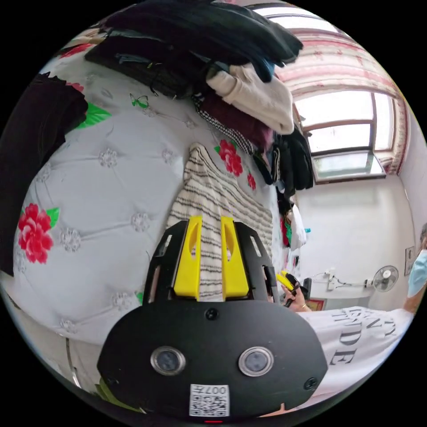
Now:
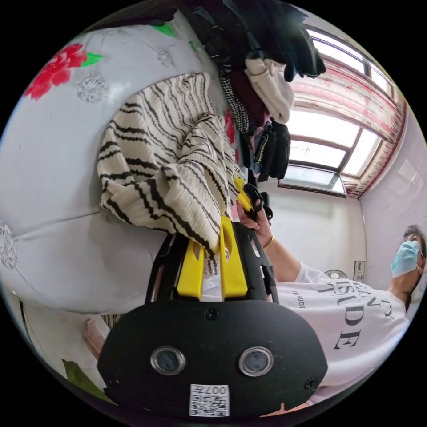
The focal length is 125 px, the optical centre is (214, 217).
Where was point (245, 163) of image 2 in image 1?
[267, 181]
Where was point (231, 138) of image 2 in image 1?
[238, 169]
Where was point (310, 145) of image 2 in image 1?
[335, 128]
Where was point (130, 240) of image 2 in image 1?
hidden
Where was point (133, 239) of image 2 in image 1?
hidden
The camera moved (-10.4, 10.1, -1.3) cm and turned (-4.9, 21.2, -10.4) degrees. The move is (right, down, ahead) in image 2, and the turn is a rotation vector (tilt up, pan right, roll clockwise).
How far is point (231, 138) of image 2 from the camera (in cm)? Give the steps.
In image 1: (238, 169)
Lens distortion: too large to triangulate
Depth ≈ 42.2 cm
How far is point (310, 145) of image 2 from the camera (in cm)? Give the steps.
In image 1: (335, 128)
Lens distortion: too large to triangulate
Depth ≈ 143.5 cm
